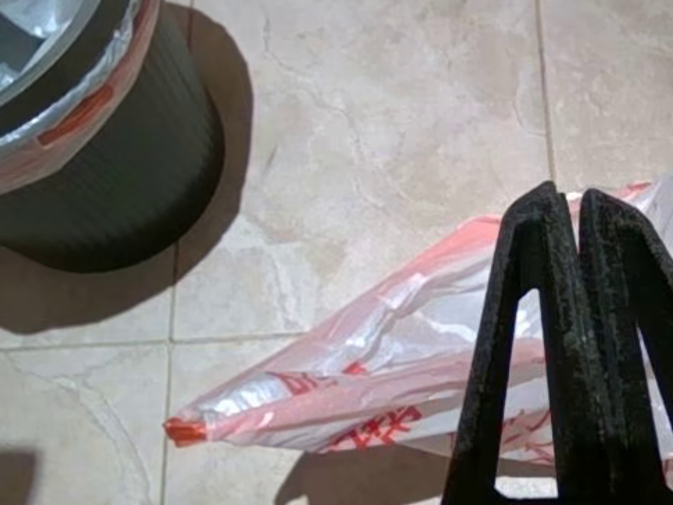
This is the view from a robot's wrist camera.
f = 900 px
please estimate depth for the point at (265, 312)
A: 72.0 centimetres B: 214.7 centimetres C: 124.3 centimetres
A
Figure out whether the point at (165, 193) or the point at (115, 133) is nearer the camera.
A: the point at (115, 133) B: the point at (165, 193)
A
Checking: how far is the point at (115, 133) from the point at (476, 36)?
A: 21.6 centimetres B: 51.1 centimetres C: 78.6 centimetres D: 33.2 centimetres
D
How far into the scene is the point at (9, 272), counting from the camera?
A: 76.6 centimetres B: 48.0 centimetres
A
